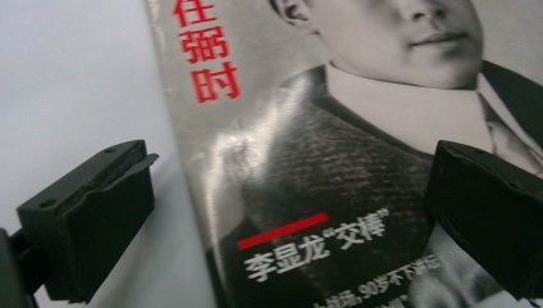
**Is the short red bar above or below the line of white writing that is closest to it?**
Above

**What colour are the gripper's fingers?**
Black

**How far away does the cover at column 307, row 193 sit from the point where this was shot?**
approximately 10.1 cm

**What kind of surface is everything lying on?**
It is lying on a plain, smooth white surface.

